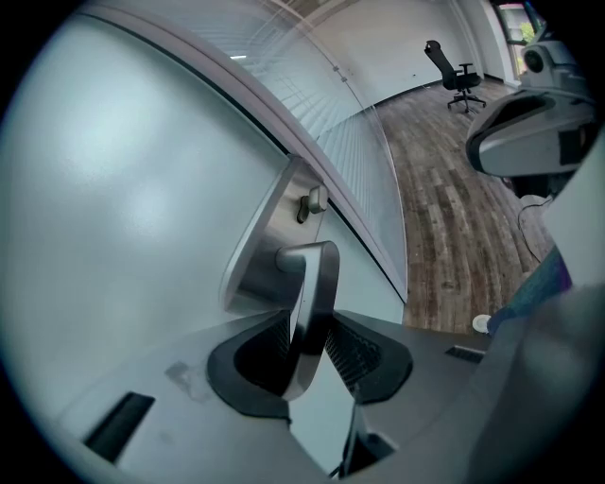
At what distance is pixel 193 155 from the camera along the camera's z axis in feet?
0.321

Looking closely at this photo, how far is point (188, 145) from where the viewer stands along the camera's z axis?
3.70 inches

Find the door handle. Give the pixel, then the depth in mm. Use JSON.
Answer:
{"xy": [313, 283], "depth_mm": 88}

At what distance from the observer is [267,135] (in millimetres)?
151

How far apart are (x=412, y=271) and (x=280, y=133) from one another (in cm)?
98.1

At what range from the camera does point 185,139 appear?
0.091 m

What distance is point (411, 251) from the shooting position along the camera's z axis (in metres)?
0.812

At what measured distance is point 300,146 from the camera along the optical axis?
16.8 cm

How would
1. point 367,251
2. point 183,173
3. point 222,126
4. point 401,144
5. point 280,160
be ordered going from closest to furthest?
1. point 183,173
2. point 222,126
3. point 280,160
4. point 367,251
5. point 401,144

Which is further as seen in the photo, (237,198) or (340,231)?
(340,231)

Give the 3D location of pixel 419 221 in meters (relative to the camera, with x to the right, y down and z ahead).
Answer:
(0.848, -0.138, 0.875)

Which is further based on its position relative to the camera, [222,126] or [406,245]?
[406,245]

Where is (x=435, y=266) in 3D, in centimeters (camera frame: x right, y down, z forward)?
(80.0, 15.7, 67.8)

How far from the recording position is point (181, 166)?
91mm

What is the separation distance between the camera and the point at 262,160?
0.151 metres

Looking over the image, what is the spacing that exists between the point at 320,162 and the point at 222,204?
0.499 feet

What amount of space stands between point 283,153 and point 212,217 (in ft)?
0.412

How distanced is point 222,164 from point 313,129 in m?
0.198
